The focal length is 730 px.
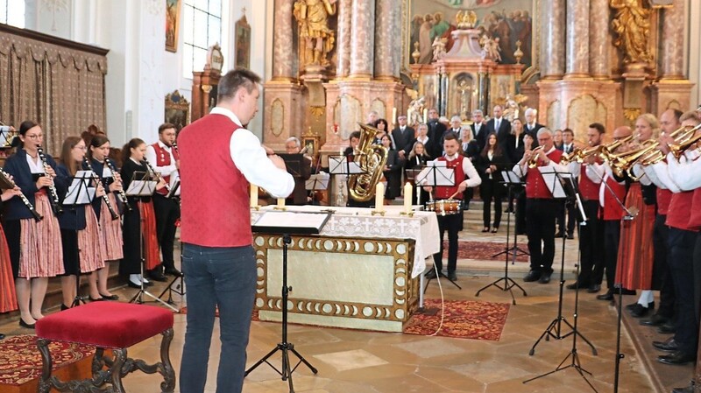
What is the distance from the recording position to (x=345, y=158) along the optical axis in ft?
31.3

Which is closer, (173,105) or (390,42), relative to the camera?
(173,105)

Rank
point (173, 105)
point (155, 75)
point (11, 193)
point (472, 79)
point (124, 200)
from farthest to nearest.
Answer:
point (472, 79)
point (173, 105)
point (155, 75)
point (124, 200)
point (11, 193)

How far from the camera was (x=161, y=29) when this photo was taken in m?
12.5

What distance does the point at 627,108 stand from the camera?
17.2 meters

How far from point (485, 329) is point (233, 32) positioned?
42.3 ft

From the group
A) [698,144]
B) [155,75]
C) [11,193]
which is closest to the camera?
[698,144]

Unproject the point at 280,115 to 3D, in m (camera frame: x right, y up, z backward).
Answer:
(-1.75, 2.02, -18.39)

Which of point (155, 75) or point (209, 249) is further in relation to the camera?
point (155, 75)

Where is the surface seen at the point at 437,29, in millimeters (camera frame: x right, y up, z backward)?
(2188, 4199, -18391)

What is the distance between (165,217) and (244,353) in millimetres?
5254

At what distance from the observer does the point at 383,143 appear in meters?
11.5

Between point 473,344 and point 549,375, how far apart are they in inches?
36.3

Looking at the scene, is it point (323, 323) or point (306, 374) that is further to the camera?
point (323, 323)

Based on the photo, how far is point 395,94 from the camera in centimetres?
1761

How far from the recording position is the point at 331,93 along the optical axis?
17.9 meters

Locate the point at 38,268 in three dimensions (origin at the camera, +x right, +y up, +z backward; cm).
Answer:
(-272, -62, -638)

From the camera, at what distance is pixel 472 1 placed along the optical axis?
18.4m

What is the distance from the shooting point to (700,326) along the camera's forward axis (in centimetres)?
445

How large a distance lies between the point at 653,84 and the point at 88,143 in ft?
42.3

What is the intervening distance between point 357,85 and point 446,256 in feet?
24.1

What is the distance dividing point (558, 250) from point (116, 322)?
330 inches

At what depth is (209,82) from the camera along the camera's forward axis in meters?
15.6
